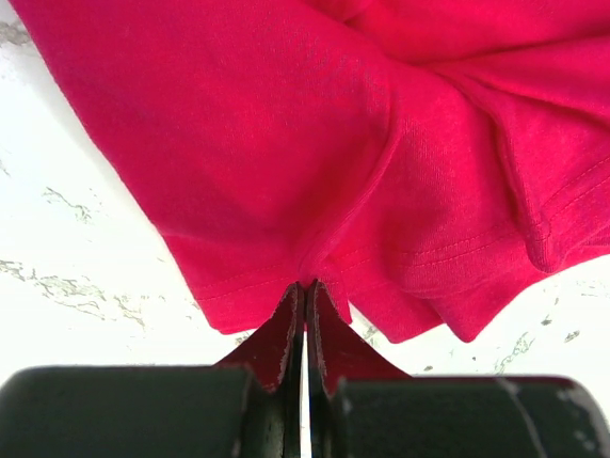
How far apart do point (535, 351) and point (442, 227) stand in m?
0.144

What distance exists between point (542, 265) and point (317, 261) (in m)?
0.088

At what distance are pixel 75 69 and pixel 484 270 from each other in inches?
6.21

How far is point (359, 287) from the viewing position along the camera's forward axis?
188mm

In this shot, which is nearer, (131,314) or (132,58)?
(132,58)

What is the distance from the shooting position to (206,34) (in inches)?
4.58

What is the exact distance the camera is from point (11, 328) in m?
0.194

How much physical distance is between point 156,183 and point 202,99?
0.036 m

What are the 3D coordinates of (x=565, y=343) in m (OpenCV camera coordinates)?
(0.155, 0.068, 0.242)

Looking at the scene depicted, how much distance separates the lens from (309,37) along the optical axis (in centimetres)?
11.8

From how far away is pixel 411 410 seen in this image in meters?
0.031

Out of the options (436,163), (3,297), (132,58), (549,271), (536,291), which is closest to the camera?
(132,58)

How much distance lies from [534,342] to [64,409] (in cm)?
26.2

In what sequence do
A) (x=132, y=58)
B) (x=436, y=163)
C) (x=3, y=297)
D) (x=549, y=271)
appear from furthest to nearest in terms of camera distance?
1. (x=3, y=297)
2. (x=549, y=271)
3. (x=436, y=163)
4. (x=132, y=58)

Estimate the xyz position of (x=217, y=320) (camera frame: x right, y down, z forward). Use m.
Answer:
(-0.040, 0.042, 0.190)

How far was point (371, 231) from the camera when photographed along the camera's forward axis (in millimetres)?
167

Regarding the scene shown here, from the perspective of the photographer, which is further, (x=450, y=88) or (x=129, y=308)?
(x=129, y=308)

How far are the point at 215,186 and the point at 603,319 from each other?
0.230 meters

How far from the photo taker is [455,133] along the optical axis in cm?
13.7

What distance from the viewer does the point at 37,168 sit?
0.506 ft

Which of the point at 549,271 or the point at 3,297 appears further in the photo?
the point at 3,297

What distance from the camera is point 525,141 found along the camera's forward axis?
0.144 metres

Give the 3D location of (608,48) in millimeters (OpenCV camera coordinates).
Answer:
(99, -59, 135)
